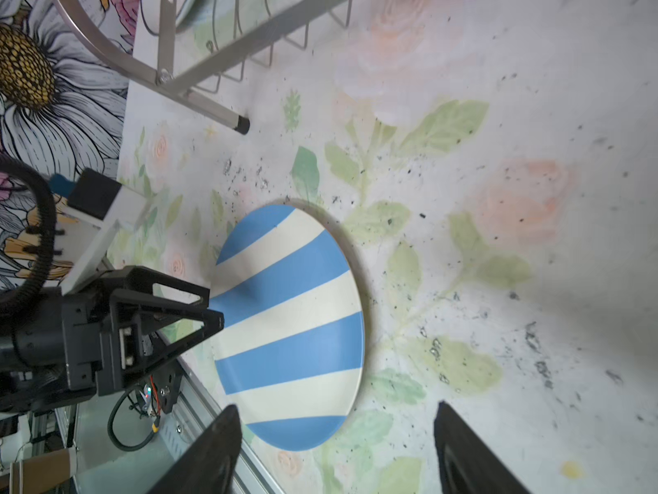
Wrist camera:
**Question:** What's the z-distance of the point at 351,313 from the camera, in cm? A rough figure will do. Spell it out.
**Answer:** twenty centimetres

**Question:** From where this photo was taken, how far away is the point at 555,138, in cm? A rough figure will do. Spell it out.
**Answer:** fourteen centimetres

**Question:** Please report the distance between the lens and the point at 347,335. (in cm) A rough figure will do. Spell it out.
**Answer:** twenty-one centimetres

